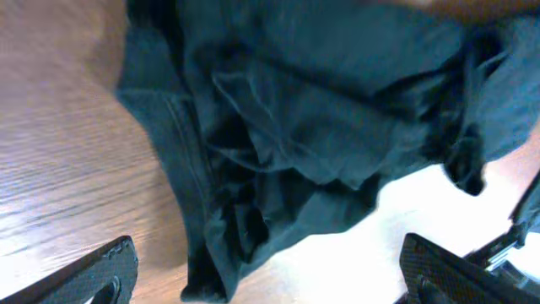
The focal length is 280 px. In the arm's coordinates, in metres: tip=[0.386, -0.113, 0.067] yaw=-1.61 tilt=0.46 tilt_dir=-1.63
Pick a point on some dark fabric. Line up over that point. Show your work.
Dark fabric: pixel (299, 100)
Spot straight below the gripper: (214, 165)
Offset right in the image ~ 0.043 m
Offset up in the image ~ 0.034 m
Image right, in the arm's axes = (cos(yaw), sin(yaw)) = (cos(-1.61), sin(-1.61)) = (-0.039, -0.999)
Image up, in the arm's axes = (-sin(yaw), cos(yaw)) = (0.999, -0.039)
Move = offset right * image right + offset up * image up = 0.043 * (-0.039, -0.999) + 0.034 * (0.999, -0.039) = (0.032, -0.044) m
New position = tip + move = (0.386, -0.113) + (0.032, -0.044) = (0.418, -0.157) m
Distance to move = sqrt(0.032**2 + (-0.044)**2) = 0.054 m
Lined up before the move (within 0.02 m)? 0.054 >= 0.02, so no
